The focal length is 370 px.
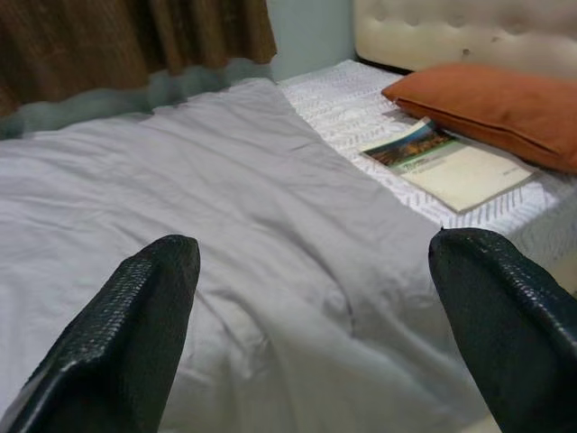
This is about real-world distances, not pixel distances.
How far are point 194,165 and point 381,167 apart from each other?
397mm

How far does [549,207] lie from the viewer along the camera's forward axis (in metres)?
0.613

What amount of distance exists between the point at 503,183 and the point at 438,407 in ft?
1.269

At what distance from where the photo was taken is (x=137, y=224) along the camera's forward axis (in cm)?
63.1

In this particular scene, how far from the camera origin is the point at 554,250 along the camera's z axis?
0.685m

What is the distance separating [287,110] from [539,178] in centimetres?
60.2

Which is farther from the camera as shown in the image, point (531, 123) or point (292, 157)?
point (292, 157)

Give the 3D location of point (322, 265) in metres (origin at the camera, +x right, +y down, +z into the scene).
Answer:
(0.042, 0.066, 0.491)

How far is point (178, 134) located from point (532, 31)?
33.73 inches

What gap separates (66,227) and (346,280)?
50.7 centimetres

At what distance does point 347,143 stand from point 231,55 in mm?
540

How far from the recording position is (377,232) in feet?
1.803

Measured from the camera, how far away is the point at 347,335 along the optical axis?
1.583 feet

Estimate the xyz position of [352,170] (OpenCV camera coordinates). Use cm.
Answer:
(11.6, -8.4, 68.6)

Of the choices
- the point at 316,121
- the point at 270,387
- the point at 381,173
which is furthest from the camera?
the point at 316,121

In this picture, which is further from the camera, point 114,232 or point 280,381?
point 114,232

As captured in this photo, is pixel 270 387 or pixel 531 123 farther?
pixel 531 123

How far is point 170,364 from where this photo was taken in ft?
0.256

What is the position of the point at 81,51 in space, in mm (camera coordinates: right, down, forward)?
(-559, -438, 969)

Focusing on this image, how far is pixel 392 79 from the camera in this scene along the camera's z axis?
3.718 feet

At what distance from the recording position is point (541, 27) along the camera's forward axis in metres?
0.796

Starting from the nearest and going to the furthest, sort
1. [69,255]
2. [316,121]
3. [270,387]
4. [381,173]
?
[270,387]
[69,255]
[381,173]
[316,121]

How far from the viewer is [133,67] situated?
0.955 meters
